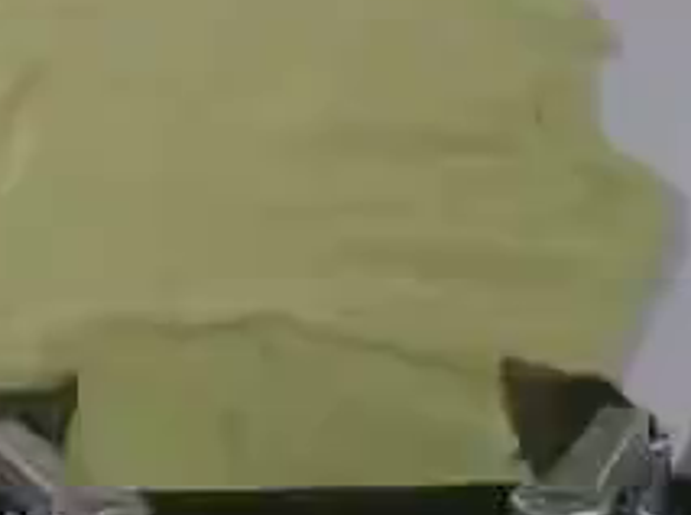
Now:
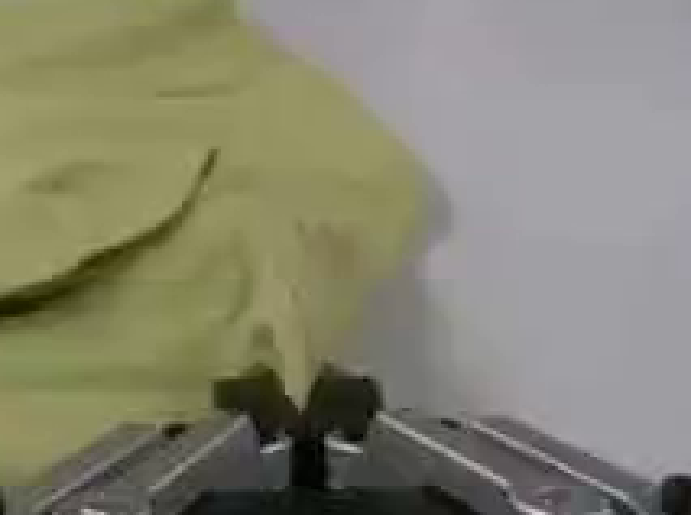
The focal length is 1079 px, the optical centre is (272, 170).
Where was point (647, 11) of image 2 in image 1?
out of view
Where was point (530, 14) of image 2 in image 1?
out of view
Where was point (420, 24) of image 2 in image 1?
out of view
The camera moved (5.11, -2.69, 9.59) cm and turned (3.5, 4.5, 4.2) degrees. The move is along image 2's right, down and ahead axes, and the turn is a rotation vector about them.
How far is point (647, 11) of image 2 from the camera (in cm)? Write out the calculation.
Match in image 1: out of view, so can't triangulate
Depth by eye ≈ 50.1 cm
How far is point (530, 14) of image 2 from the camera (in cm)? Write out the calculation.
Match in image 1: out of view, so can't triangulate
Depth by eye ≈ 49.4 cm
